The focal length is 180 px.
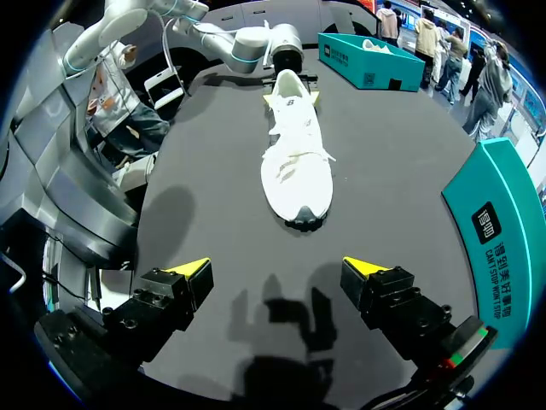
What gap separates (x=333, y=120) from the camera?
37.8 cm

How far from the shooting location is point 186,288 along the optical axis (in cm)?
7.6

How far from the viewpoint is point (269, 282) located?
0.729ft

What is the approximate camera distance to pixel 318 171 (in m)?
0.218

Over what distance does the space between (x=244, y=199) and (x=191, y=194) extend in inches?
4.40

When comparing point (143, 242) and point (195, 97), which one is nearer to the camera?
point (143, 242)

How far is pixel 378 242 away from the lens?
0.741 ft

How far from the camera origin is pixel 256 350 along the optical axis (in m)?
0.172

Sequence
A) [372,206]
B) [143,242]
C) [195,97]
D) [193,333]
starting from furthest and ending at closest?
[195,97]
[143,242]
[372,206]
[193,333]

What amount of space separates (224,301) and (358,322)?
182 millimetres

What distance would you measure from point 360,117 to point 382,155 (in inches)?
5.12

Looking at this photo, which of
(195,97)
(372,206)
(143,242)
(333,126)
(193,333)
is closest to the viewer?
(193,333)

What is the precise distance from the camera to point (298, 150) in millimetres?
225

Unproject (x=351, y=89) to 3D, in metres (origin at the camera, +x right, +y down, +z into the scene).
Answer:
(0.239, -0.339, 0.459)

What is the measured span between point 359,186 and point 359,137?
0.433 ft

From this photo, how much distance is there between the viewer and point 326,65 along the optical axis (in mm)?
597

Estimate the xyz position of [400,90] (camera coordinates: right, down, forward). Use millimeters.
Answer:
(450, -383, 445)

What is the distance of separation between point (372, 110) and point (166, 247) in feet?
1.842

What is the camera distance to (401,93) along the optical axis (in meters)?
0.439

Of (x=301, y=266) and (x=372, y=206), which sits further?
(x=372, y=206)

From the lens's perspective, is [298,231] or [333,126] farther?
[333,126]

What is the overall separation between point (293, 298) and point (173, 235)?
0.224 m

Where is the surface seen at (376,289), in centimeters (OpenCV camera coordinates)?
(4.9, 4.5, 7.0)
